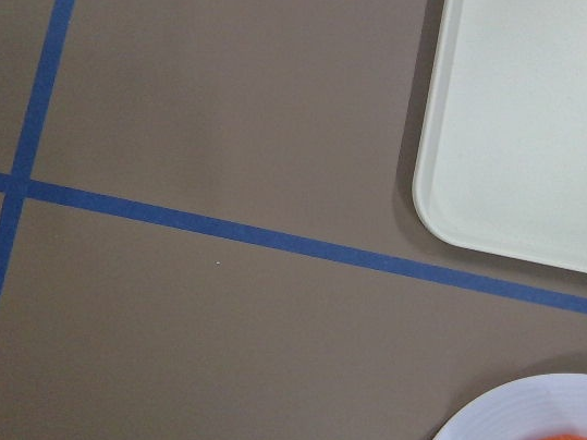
1. Estimate how far pixel <292, 179> lies from pixel <148, 170> in the physical scene. A rough figure will do.
About 8 centimeters apart.
2. the depth at pixel <71, 359>? A rough figure will do.
That's 27 centimeters.
3. Estimate the distance that separates pixel <574, 154> and pixel <58, 209>. A rough figure will do.
Just about 31 centimeters.
4. Guess how far pixel <573, 346> is from the lens. A rough figure will do.
Somewhere near 32 centimeters.
